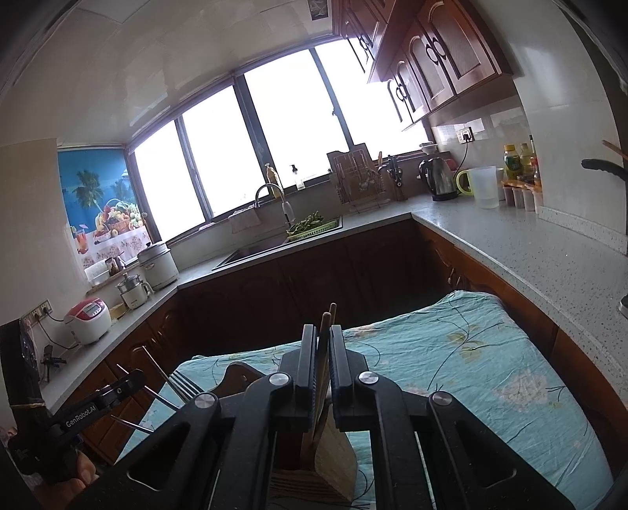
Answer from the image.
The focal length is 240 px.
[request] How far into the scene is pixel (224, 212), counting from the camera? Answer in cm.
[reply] 175.4
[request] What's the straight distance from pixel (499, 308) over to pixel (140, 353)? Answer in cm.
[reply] 132.3
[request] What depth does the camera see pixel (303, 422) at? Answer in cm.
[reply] 6.6
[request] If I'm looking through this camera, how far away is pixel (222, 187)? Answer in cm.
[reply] 169.1
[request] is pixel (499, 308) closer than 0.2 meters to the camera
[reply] no
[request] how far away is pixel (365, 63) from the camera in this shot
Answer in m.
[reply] 1.114
